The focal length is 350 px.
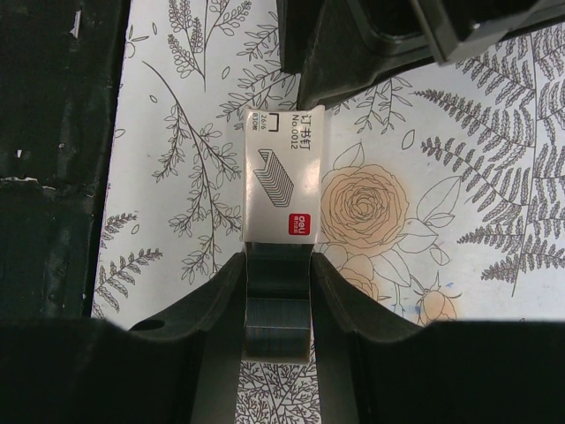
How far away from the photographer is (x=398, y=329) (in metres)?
0.07

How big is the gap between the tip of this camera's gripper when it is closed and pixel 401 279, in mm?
55

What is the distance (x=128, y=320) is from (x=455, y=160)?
0.16 meters

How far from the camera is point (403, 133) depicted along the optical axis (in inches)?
5.90

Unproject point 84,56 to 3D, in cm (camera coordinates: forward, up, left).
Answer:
(15.5, 7.2, 8.9)

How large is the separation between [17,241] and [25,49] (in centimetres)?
8.7

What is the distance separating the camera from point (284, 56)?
134 mm

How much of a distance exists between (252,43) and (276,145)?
5.2cm

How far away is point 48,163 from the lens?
0.16 metres

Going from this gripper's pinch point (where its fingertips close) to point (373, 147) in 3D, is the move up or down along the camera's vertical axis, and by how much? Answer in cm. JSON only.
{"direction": "up", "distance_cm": 4.9}

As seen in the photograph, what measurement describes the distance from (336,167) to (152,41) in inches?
3.82

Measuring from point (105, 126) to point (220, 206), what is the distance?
63 millimetres

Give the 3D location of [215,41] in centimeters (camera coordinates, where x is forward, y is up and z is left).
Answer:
(14.9, 7.5, 2.9)

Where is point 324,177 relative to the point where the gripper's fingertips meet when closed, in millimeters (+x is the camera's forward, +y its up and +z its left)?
(2, 36, -20)

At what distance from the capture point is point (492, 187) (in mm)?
150

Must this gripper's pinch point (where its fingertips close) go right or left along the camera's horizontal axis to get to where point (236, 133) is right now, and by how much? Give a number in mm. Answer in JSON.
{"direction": "left", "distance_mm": 19}

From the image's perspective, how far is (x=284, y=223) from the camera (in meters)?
0.14

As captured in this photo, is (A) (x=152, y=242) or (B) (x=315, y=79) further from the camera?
(A) (x=152, y=242)

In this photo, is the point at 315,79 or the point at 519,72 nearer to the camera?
the point at 315,79

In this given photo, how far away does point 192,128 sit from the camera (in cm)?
15.2

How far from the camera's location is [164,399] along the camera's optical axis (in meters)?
0.05

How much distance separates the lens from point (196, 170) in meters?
0.15

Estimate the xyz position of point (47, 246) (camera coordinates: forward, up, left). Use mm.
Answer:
(159, -14, 109)

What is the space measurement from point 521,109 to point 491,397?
158mm
